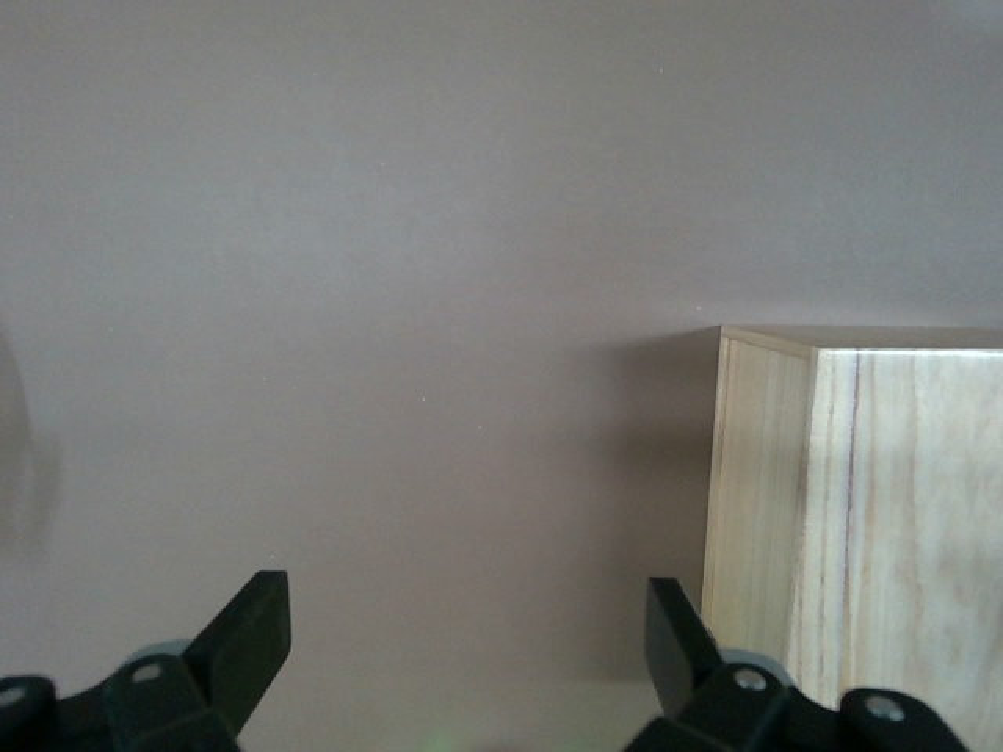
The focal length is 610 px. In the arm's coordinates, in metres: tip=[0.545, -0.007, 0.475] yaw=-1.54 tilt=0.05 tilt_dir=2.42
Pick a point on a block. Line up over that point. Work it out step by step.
Block: at (854, 563)
Spot straight below the gripper: (511, 387)
Offset right in the picture ≈ 0.252 m
Offset up in the picture ≈ -0.106 m
Picture right, in the arm's axes = (cos(yaw), sin(yaw)) = (cos(-1.54), sin(-1.54)) = (0.031, -1.000)
Picture up, in the arm's axes = (-sin(yaw), cos(yaw)) = (1.000, 0.031)
Move = offset right × picture right + offset up × picture up = 0.252 × (0.031, -1.000) + (-0.106) × (1.000, 0.031) = (-0.098, -0.255) m
Target = tip + move = (0.545, -0.007) + (-0.098, -0.255) = (0.447, -0.262) m
Distance to move = √((-0.098)² + (-0.255)²) = 0.273 m
Lined up already (within 0.02 m)? 0.273 ≥ 0.02, so no
